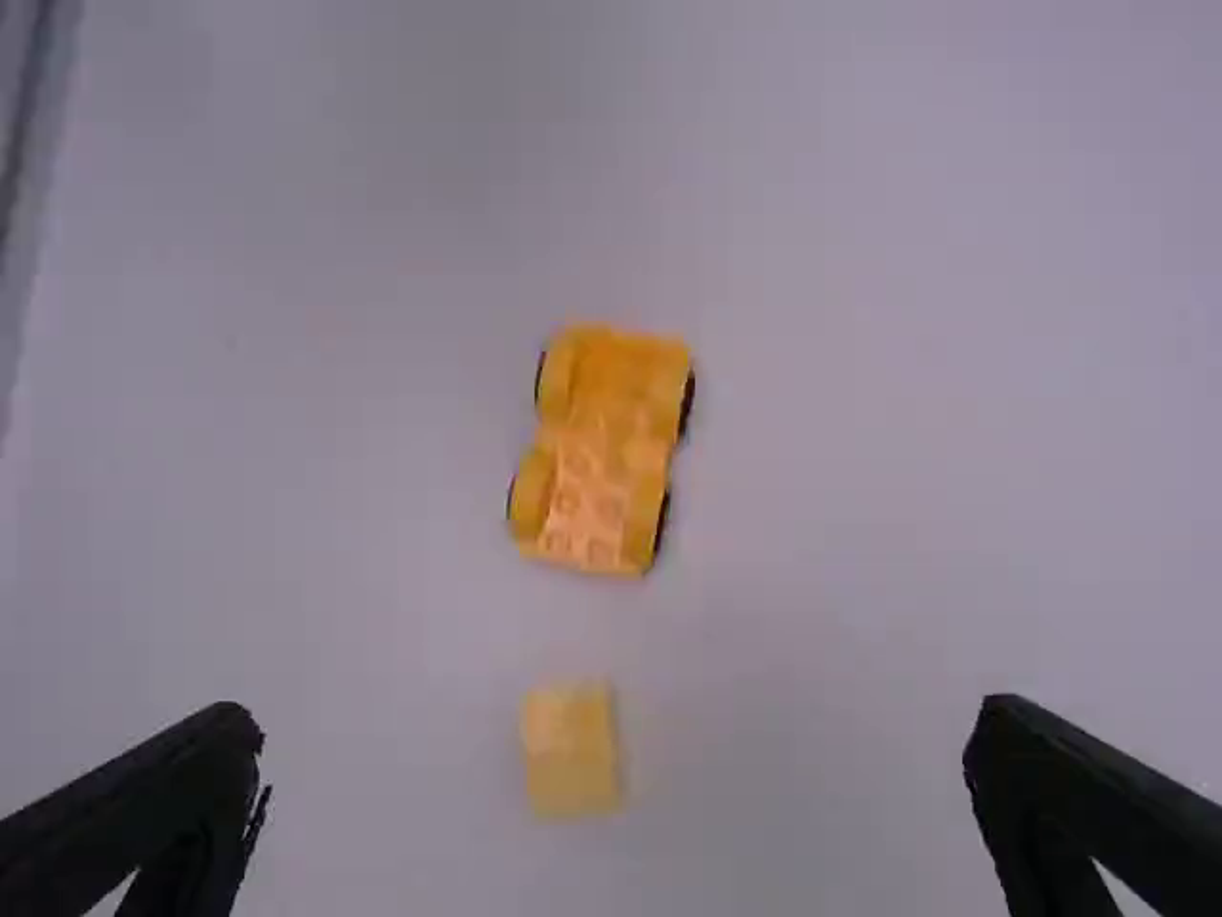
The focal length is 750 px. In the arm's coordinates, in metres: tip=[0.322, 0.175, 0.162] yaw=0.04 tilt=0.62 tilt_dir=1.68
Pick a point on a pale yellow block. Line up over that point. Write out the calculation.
Pale yellow block: pixel (569, 736)
Going straight down, the gripper lands at: (646, 643)
Error right in the image ≈ -0.027 m
Error up in the image ≈ -0.032 m
Image right, in the arm's axes = (cos(yaw), sin(yaw)) = (cos(0.04), sin(0.04)) = (0.999, 0.040)
Image up, in the arm's axes = (-sin(yaw), cos(yaw)) = (-0.040, 0.999)
Move = error right × image right + error up × image up = -0.027 × (0.999, 0.040) + (-0.032) × (-0.040, 0.999) = (-0.026, -0.033) m
Target = tip + move = (0.322, 0.175) + (-0.026, -0.033) = (0.296, 0.142) m
Distance to move = √((-0.026)² + (-0.033)²) = 0.042 m
Lined up to begin with (within 0.02 m)? 0.042 ≥ 0.02, so no
